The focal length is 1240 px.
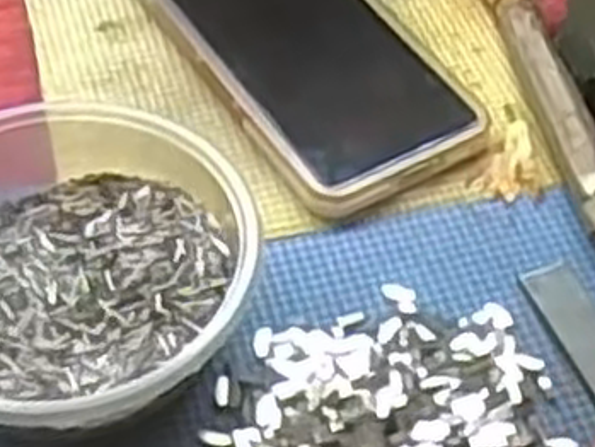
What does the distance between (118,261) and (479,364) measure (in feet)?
0.382

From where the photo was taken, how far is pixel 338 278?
0.414 meters

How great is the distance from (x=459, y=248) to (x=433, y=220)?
16 mm

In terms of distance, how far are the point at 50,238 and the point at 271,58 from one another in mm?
125

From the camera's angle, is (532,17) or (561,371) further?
(532,17)

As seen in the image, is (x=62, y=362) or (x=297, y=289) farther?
(x=297, y=289)

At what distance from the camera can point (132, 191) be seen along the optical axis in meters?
0.405

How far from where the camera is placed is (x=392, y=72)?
468mm

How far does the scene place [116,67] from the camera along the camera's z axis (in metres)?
0.482

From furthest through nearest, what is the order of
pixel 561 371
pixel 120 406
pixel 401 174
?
pixel 401 174, pixel 561 371, pixel 120 406

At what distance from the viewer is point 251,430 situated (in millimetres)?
373

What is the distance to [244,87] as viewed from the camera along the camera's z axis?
458mm

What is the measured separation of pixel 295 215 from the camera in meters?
0.435

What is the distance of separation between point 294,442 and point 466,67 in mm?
184

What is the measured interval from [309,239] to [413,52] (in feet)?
0.310

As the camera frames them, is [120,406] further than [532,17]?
No

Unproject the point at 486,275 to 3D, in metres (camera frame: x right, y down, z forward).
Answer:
(0.064, 0.018, 0.416)

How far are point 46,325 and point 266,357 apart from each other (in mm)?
69

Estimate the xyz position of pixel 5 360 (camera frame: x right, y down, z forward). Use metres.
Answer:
(-0.084, 0.040, 0.362)

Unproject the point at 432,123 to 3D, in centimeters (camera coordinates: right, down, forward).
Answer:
(4.9, -3.7, 45.1)

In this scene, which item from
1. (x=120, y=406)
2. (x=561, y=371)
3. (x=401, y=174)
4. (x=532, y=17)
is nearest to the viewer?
(x=120, y=406)

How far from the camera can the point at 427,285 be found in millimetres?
413

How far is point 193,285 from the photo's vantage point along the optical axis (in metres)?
0.369
